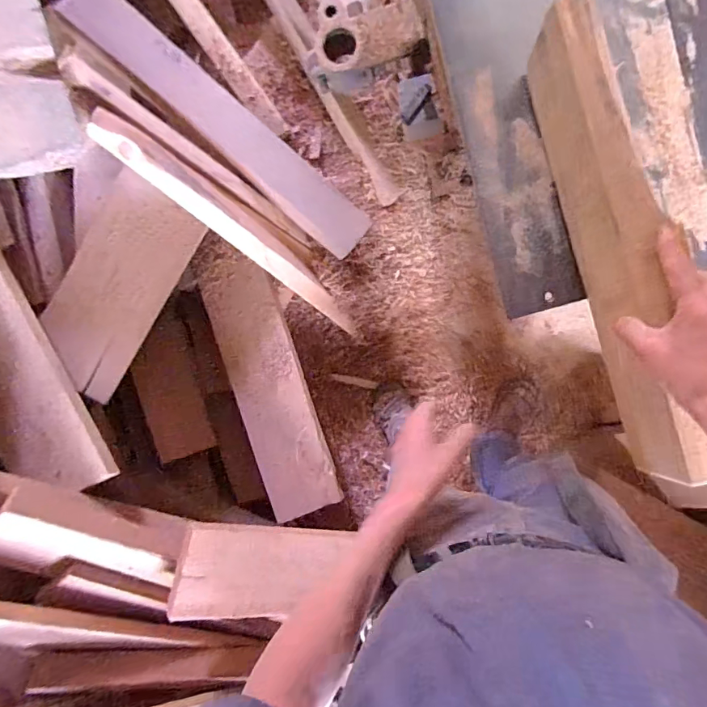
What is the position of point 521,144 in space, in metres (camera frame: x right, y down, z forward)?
(0.210, -0.259, 0.589)

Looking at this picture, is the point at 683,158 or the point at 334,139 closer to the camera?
the point at 683,158

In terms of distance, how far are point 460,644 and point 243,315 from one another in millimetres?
992

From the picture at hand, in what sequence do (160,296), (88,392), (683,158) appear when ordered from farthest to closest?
(160,296), (88,392), (683,158)

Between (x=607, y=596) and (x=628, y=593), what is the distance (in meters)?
0.03

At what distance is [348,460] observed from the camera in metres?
1.33

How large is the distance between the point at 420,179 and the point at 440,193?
0.07 m

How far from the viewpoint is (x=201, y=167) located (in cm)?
106.8

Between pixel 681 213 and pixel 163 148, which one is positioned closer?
pixel 681 213

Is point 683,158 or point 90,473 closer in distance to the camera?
point 683,158

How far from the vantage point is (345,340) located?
132.8cm

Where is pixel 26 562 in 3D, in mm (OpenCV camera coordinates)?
(-599, 386, 876)

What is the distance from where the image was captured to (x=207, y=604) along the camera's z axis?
904mm

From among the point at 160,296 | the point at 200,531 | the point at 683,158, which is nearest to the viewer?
the point at 683,158

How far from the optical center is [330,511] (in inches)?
52.15

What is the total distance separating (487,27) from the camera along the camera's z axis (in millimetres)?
581

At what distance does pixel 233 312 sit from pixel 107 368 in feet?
1.01

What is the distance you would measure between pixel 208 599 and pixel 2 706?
447mm

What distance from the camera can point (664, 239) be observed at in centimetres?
43.0

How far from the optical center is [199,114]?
1.09 m

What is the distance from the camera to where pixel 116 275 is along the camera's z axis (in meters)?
1.07

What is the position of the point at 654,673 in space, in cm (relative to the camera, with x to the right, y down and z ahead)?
(18.8, 20.0, 27.0)

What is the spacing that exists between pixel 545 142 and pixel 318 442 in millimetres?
814
